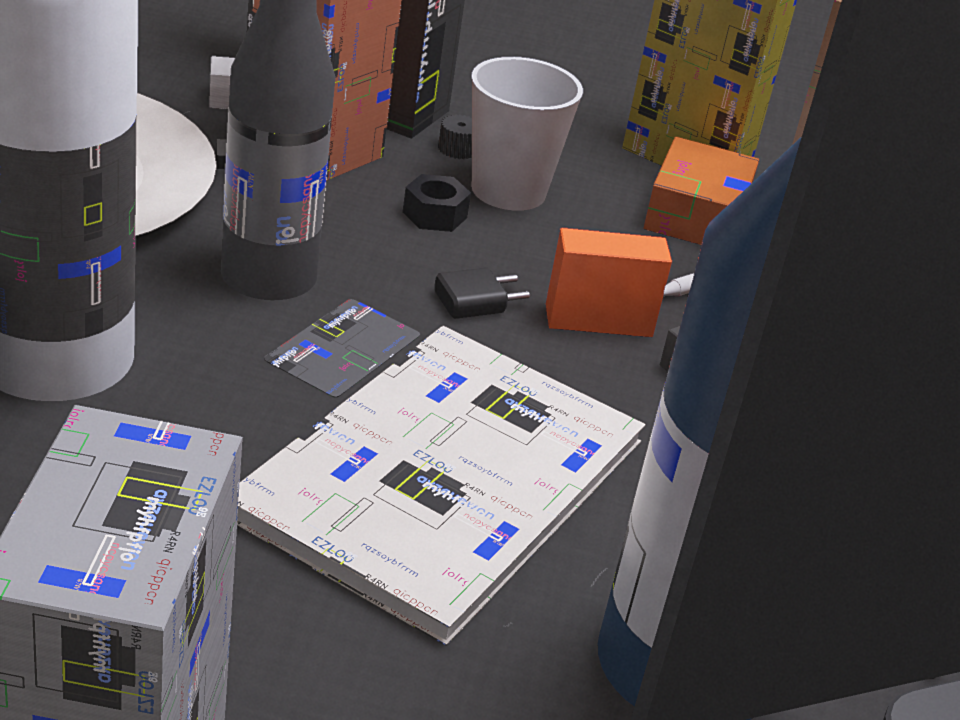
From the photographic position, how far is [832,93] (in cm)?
38.7

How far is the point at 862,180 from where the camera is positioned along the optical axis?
40.7 cm

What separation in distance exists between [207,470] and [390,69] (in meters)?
0.56

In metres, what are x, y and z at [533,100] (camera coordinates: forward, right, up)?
(1.092, 0.037, 0.182)

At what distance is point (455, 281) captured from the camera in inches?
38.16

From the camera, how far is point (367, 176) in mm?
1090

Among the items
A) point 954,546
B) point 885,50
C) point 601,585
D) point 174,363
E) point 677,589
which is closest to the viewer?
point 885,50

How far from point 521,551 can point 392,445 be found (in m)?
0.10

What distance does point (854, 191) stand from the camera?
0.41m

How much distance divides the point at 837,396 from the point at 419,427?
0.42 metres

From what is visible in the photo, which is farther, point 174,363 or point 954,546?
point 174,363

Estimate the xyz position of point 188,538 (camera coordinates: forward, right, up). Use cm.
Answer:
(53.2, -10.0, -6.1)

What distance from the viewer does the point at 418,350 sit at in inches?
35.83

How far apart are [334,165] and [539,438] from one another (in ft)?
1.01

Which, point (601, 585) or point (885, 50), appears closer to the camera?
point (885, 50)

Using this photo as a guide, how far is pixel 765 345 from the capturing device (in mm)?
432

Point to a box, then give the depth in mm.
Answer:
[607, 282], 951 mm

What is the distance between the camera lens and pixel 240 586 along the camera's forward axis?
75.6 cm
